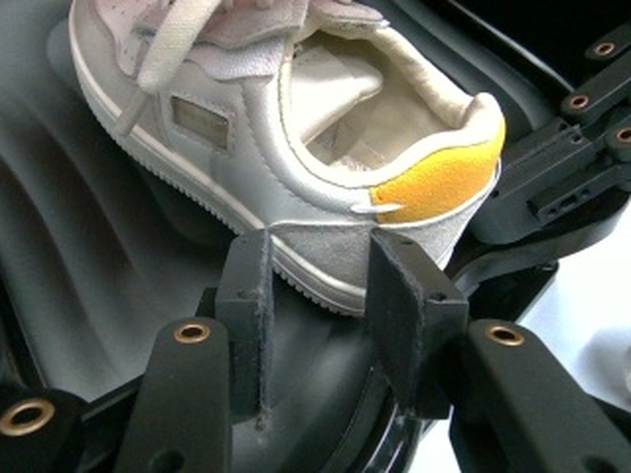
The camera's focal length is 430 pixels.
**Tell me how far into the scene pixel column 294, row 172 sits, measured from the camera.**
0.107m.

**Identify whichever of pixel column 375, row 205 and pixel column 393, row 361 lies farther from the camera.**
Pixel column 375, row 205.

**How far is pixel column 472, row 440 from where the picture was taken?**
0.067m.

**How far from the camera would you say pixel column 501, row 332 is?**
0.070m.

